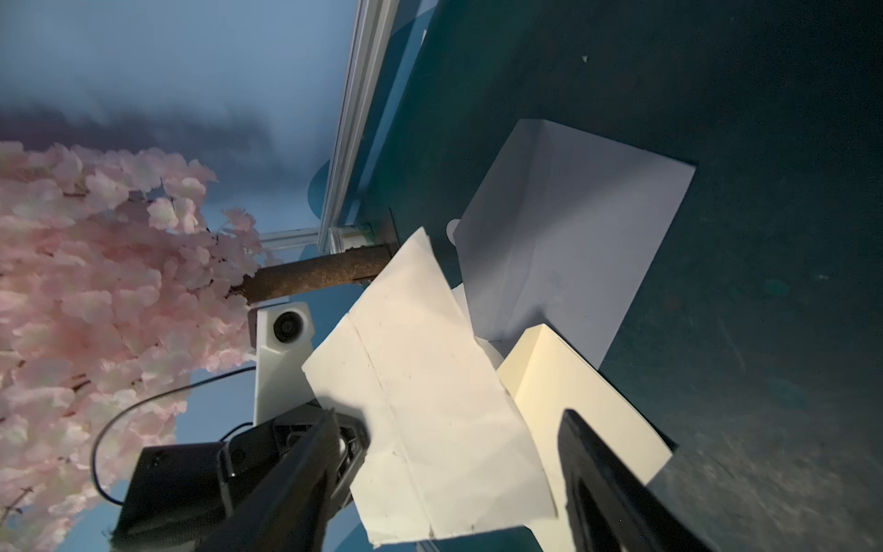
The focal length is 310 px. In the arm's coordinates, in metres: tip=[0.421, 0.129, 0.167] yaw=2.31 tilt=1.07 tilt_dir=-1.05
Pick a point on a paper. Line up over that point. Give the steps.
Paper: pixel (452, 476)
Going straight down, the gripper lands at: (697, 319)
Error right in the image: about -0.030 m
Error up in the image: about -0.057 m
Image right, in the arm's axes = (cos(yaw), sin(yaw)) = (cos(2.31), sin(2.31)) = (-0.674, 0.739)
Image up, in the arm's axes = (-sin(yaw), cos(yaw)) = (-0.739, -0.674)
Move = error right * image right + error up * image up = -0.030 * (-0.674, 0.739) + (-0.057) * (-0.739, -0.674) = (0.062, 0.016) m
Target = tip + move = (0.421, 0.129) + (0.062, 0.016) = (0.483, 0.145) m
Distance to move = sqrt(0.062^2 + 0.016^2) = 0.064 m
Lined up to begin with (within 0.02 m)? 0.064 >= 0.02, so no
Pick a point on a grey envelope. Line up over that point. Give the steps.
Grey envelope: pixel (571, 209)
Going straight down, the gripper lands at: (697, 319)
Error right in the image: about -0.086 m
Error up in the image: about 0.046 m
Image right, in the arm's axes = (cos(yaw), sin(yaw)) = (cos(2.31), sin(2.31)) = (-0.674, 0.739)
Image up, in the arm's axes = (-sin(yaw), cos(yaw)) = (-0.739, -0.674)
Move = error right * image right + error up * image up = -0.086 * (-0.674, 0.739) + 0.046 * (-0.739, -0.674) = (0.024, -0.095) m
Target = tip + move = (0.421, 0.129) + (0.024, -0.095) = (0.445, 0.034) m
Distance to move = sqrt(0.024^2 + (-0.095)^2) = 0.098 m
Lined up to begin with (within 0.02 m)? 0.098 >= 0.02, so no
